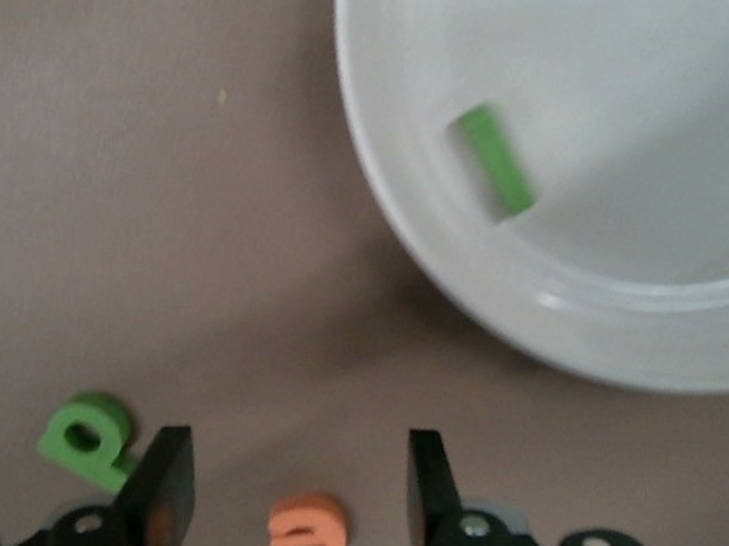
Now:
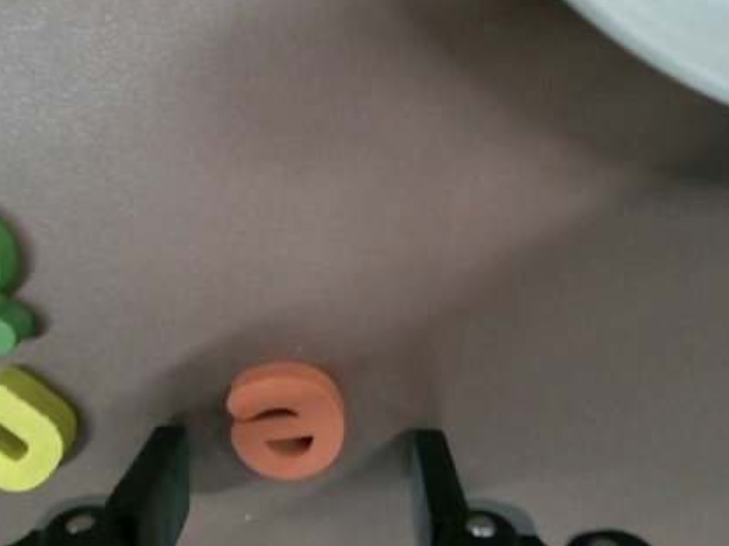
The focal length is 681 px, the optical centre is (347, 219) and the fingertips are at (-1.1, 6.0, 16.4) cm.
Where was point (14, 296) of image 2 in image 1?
[127, 453]
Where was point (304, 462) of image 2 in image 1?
out of view
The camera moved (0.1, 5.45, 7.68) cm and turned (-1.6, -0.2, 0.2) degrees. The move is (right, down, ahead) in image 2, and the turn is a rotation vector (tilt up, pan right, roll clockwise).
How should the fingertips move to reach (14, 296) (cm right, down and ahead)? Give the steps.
Match in image 1: (127, 453)
Lens distortion: small
Without the rotation = (127, 453) rotated by (1.6, 0.2, -0.2) degrees = (132, 432)
Disparity in y = 432 - 296 = 136 px
Pixels from centre = 432 - 219 = 213 px
Depth = (focal length * move down - pixels from centre * move ahead) / disparity = (681 * 5.45 - 213 * 7.68) / 136 = (3711.45 - 1635.84) / 136 = 2075.61 / 136 = 15.3 cm
Right of the camera = (x - centre x) * depth / focal length = (14 - 347) * 15.3 / 681 = -7.5 cm
Down from the camera = (y - centre y) * depth / focal length = (296 - 219) * 15.3 / 681 = 1.7 cm
Offset = (right, down, depth) - fingertips = (-7.5, 1.7, 15.3) - (-1.1, 6.0, 16.4) = (-6.4, -4.3, -1.1) cm
Is that point where the fingertips would close? no
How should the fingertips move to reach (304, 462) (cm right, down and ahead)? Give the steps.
Match in image 1: out of view, so can't triangulate
Estimated depth ~ 15.0 cm
Right of the camera = (x - centre x) * depth / focal length = (304 - 347) * 15.0 / 681 = -0.9 cm
Down from the camera = (y - centre y) * depth / focal length = (462 - 219) * 15.0 / 681 = 5.4 cm
Offset = (right, down, depth) - fingertips = (-0.9, 5.4, 15.0) - (-1.1, 6.0, 16.4) = (0.2, -0.6, -1.4) cm
Is that point where the fingertips would close? yes
